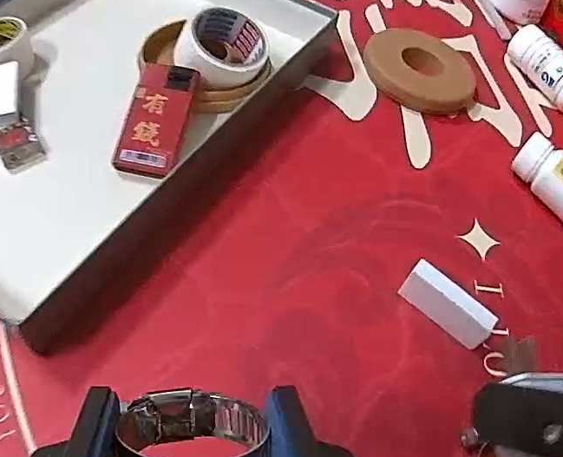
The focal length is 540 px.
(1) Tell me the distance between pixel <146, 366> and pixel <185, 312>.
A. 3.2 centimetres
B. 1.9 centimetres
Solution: A.
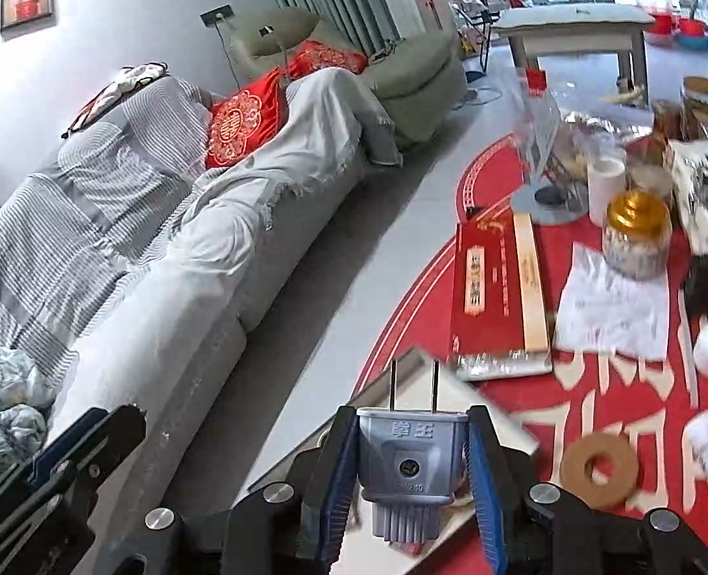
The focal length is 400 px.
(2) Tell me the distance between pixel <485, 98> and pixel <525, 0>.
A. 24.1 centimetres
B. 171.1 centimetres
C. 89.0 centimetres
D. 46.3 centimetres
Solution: B.
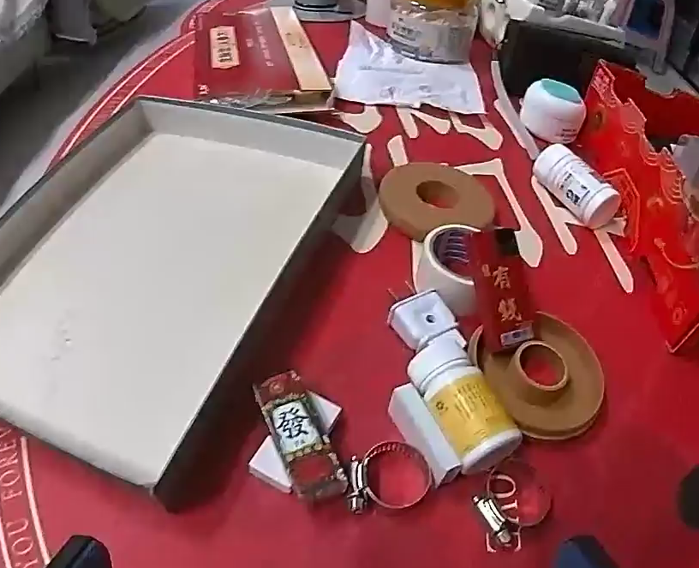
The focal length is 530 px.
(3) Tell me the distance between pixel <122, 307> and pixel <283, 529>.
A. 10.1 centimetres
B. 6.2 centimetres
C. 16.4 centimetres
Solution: C.
